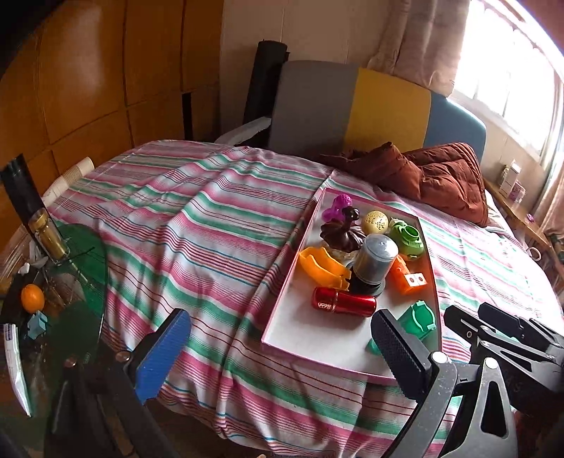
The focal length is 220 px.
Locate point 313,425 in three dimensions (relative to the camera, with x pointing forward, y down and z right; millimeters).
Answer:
(144, 162, 30)

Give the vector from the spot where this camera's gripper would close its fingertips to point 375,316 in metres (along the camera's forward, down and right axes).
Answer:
(-0.026, 0.004, 0.052)

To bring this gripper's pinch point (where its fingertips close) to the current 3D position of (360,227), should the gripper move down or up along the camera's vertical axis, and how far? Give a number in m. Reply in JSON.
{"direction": "up", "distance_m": 0.064}

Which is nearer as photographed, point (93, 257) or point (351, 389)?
point (351, 389)

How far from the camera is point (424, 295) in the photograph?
0.240m

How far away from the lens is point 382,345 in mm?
92

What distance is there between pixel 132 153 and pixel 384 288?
0.828 metres

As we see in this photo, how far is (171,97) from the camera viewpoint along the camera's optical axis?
0.808m

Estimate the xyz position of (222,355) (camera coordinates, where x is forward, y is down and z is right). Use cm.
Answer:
(18.5, 10.6, -5.5)

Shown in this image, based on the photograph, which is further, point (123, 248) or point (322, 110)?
point (322, 110)

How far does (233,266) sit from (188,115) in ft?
3.679

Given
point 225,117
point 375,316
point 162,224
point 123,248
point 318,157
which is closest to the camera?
point 375,316

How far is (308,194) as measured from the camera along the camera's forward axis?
40.9 centimetres

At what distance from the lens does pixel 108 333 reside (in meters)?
0.186

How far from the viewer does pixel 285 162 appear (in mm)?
512

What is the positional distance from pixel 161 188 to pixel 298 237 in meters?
0.315

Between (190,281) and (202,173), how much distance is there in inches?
11.54

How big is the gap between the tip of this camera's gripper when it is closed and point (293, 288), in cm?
12.1

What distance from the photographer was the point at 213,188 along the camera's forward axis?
395 mm

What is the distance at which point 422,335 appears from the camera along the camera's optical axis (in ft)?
0.515

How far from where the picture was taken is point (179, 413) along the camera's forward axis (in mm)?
153

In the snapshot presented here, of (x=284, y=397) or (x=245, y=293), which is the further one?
(x=245, y=293)

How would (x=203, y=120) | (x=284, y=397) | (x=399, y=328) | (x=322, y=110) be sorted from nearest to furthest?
(x=399, y=328), (x=284, y=397), (x=322, y=110), (x=203, y=120)

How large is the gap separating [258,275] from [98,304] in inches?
8.88

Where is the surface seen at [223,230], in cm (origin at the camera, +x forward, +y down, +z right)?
(32.2, -2.3, -8.7)

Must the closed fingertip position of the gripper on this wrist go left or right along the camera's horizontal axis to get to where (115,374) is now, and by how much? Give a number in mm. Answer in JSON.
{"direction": "left", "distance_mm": 60}

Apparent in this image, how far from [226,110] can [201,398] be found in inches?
61.05
